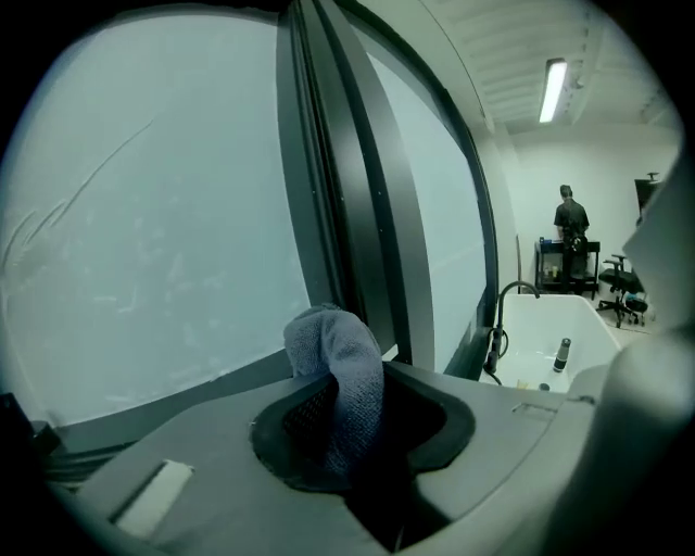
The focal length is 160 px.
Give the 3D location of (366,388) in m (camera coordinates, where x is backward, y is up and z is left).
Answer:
(-0.080, -0.060, -0.009)

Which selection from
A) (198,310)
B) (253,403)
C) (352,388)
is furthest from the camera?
(198,310)

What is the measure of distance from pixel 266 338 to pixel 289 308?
0.120ft

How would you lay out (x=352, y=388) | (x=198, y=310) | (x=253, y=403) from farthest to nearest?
(x=198, y=310)
(x=352, y=388)
(x=253, y=403)

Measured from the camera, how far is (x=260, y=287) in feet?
0.479

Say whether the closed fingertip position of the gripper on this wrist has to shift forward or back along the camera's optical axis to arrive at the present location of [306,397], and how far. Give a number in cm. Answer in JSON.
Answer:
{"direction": "back", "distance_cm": 4.8}

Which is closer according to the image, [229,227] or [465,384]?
[465,384]

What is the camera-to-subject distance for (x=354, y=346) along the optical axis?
9.2 centimetres

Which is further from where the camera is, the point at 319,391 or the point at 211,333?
the point at 211,333

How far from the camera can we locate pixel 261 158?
0.144m

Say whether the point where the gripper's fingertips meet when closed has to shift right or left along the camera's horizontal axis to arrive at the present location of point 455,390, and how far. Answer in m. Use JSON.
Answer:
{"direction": "right", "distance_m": 0.038}

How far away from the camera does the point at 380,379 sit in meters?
0.083

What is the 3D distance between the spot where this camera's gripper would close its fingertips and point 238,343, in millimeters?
117

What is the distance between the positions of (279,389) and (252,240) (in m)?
0.132

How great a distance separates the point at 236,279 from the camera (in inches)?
5.38

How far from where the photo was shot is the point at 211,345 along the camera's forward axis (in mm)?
123

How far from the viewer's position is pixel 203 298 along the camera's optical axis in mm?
123

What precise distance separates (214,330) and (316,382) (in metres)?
0.121

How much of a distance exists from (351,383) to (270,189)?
0.600 ft

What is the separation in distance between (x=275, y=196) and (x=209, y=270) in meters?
0.098

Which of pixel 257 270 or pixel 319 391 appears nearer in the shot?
pixel 319 391

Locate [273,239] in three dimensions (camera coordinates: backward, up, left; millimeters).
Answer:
(-150, 39, 75)

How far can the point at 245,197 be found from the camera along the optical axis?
0.136 metres

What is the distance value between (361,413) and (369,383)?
1.8cm

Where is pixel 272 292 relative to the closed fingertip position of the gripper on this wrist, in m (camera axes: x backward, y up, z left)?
(-0.040, 0.040, 0.083)

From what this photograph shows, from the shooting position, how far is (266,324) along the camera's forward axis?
14.5 centimetres

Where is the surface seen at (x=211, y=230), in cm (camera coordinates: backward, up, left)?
(-12.5, 4.6, 13.2)
